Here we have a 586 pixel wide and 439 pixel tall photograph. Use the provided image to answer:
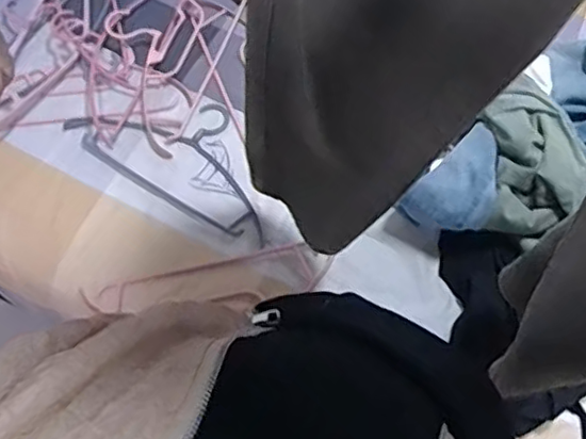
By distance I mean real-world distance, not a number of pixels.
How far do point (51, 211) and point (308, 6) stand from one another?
70.7 cm

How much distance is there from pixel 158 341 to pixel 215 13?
0.981 m

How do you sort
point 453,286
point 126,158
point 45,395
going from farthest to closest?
point 126,158, point 453,286, point 45,395

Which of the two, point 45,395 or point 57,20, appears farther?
point 57,20

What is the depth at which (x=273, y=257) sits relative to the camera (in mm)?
1014

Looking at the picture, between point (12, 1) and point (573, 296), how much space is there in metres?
1.098

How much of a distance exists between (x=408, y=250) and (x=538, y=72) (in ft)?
1.178

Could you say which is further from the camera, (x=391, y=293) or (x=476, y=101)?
(x=391, y=293)

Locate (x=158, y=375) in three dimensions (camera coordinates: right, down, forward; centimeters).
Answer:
(-5.7, 6.6, 27.8)

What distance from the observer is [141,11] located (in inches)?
46.40

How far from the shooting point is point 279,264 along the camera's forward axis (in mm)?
1011

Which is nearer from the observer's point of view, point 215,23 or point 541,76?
point 541,76

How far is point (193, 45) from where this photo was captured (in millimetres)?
1146

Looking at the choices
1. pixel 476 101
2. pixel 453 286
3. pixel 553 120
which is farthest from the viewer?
pixel 453 286

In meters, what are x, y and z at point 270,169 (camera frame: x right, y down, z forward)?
(-0.030, -0.066, 0.834)

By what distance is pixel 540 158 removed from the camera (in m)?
0.857

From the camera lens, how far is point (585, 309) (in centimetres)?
49.8

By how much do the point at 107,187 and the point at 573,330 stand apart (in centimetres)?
79.5

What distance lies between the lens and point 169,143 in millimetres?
1100

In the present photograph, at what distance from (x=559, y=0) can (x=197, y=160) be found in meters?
0.806

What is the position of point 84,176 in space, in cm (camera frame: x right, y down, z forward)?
(-35.5, -7.5, 108.9)

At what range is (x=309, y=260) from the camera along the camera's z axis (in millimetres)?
1005

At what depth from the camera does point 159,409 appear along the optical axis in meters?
0.259
